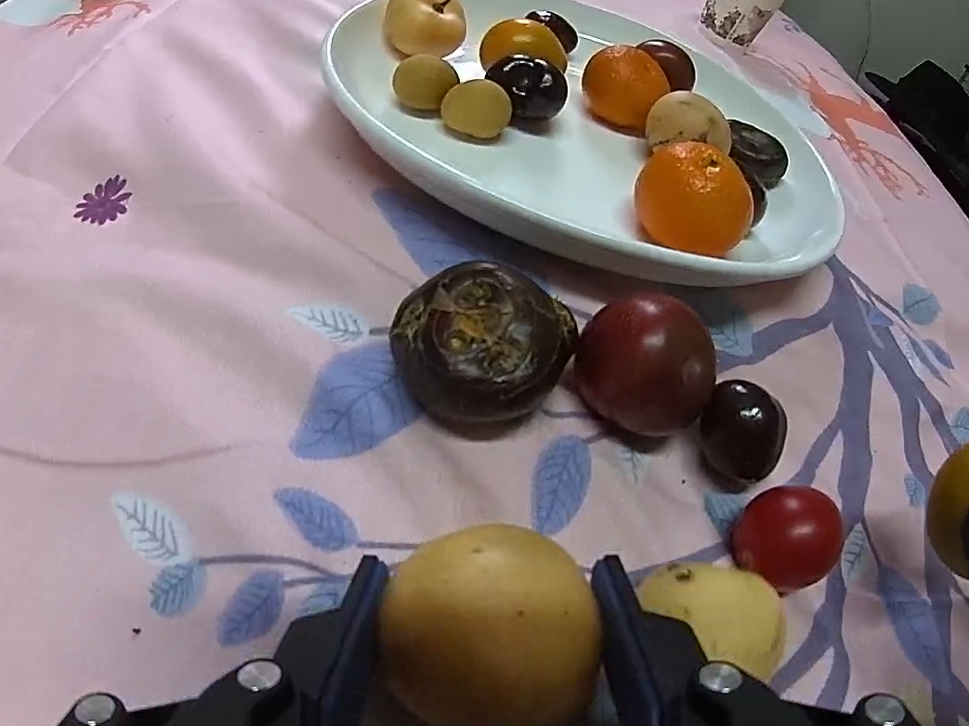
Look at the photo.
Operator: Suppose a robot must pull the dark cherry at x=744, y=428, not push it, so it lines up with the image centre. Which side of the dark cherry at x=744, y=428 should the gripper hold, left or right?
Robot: Left
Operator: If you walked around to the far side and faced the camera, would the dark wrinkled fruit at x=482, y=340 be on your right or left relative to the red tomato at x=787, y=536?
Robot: Right
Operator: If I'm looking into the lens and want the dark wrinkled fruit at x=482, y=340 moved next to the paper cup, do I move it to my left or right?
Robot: Left
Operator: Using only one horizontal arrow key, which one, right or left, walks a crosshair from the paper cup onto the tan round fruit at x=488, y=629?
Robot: Left
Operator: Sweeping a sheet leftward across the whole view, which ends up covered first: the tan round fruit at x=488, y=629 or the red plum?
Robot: The red plum
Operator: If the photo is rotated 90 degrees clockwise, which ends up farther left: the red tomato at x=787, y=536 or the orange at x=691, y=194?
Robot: The red tomato
